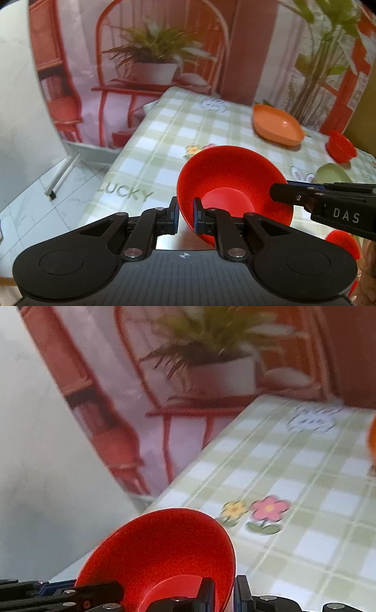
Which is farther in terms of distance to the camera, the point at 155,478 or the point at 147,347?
the point at 155,478

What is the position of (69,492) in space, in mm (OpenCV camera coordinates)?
(-448, 114, 1111)

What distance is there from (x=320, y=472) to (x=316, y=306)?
0.26m

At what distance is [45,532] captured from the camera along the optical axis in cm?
113.0

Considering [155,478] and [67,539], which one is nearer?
[155,478]

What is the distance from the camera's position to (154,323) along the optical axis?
0.58 meters

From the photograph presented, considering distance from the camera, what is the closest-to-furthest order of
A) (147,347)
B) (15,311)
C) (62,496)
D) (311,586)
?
(311,586) → (147,347) → (15,311) → (62,496)

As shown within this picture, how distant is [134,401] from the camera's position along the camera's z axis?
2.539ft

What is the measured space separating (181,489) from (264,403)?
25.0cm

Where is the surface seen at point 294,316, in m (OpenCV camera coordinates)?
(0.159, -0.234, 0.440)

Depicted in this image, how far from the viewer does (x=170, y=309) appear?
54.1cm

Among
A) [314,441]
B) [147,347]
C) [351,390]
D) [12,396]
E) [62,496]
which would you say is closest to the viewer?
[314,441]

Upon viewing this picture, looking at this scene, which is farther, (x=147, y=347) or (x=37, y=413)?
(x=37, y=413)

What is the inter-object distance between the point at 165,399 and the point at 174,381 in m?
0.07

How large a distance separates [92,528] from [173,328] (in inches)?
35.93

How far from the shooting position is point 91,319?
0.63 metres

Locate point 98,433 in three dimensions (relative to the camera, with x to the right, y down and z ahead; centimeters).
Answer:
(-26.9, -8.0, 91.3)

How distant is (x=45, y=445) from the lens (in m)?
1.01

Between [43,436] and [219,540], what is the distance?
97.5 cm

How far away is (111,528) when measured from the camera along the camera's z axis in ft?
4.11

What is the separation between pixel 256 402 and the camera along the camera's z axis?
0.57 metres

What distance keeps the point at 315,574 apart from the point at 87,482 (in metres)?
1.00

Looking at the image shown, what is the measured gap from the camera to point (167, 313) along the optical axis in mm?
549
